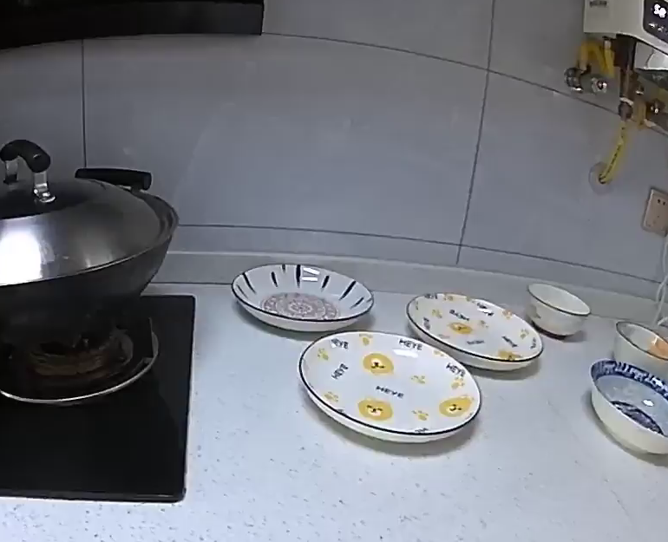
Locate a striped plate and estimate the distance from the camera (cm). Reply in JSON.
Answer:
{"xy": [302, 297], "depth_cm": 78.5}

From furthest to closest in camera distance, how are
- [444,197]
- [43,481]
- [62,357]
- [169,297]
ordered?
[444,197] > [169,297] > [62,357] > [43,481]

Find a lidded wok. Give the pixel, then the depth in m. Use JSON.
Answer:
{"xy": [39, 252], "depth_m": 0.406}

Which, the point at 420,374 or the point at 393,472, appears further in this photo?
the point at 420,374

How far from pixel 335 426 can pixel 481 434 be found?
16.2 cm

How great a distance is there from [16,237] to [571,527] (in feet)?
1.851

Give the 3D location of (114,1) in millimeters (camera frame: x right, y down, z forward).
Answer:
(-250, -363, 582)

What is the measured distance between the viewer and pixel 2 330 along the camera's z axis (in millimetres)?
400

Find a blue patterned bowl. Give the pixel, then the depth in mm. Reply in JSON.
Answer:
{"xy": [645, 408], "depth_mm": 625}

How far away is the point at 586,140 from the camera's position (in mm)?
848

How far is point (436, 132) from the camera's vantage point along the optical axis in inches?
31.46

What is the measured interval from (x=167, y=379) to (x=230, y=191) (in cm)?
33.1

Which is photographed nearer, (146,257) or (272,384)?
(146,257)

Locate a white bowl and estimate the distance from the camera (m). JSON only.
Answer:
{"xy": [558, 309], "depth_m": 0.794}

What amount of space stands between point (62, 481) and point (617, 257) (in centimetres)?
100.1

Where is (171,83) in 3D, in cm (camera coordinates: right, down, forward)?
(-21.0, -27.2, 69.3)

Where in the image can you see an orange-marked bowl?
[645, 346]

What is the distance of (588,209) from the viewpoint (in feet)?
2.954

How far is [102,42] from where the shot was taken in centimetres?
64.7

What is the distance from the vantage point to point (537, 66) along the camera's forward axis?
2.574 feet

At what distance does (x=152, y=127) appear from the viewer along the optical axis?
0.709m

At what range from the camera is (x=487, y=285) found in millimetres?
909
